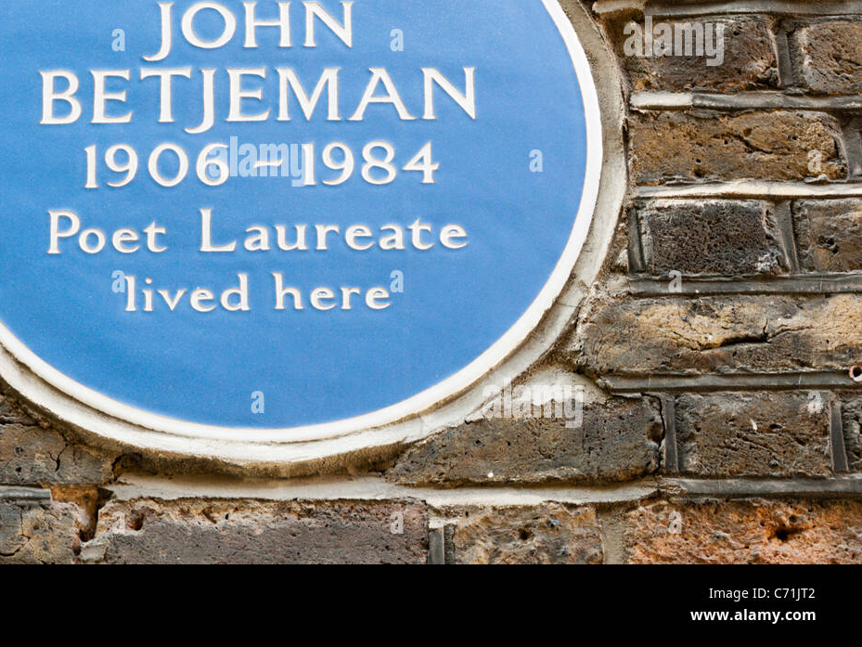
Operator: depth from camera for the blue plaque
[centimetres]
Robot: ~118.9 cm.
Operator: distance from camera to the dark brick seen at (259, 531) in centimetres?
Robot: ~114.9 cm.
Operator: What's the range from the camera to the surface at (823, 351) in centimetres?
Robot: ~117.0 cm.
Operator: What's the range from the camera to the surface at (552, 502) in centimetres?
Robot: ~115.8 cm.
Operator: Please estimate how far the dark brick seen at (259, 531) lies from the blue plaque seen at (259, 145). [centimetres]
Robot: ~27.3 cm.
